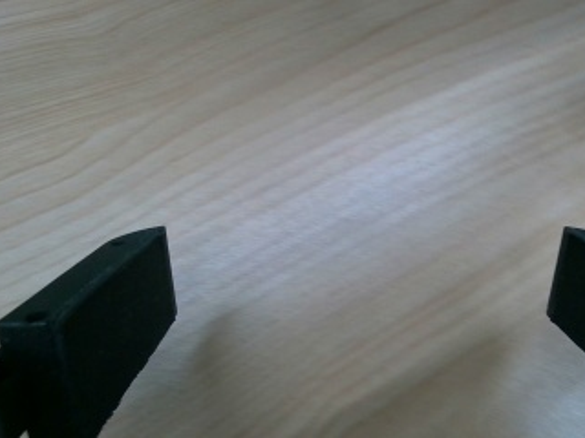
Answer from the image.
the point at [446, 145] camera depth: 15.5 centimetres.
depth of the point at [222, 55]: 18.4 centimetres.
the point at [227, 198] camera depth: 15.8 centimetres.
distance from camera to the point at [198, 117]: 17.2 centimetres.
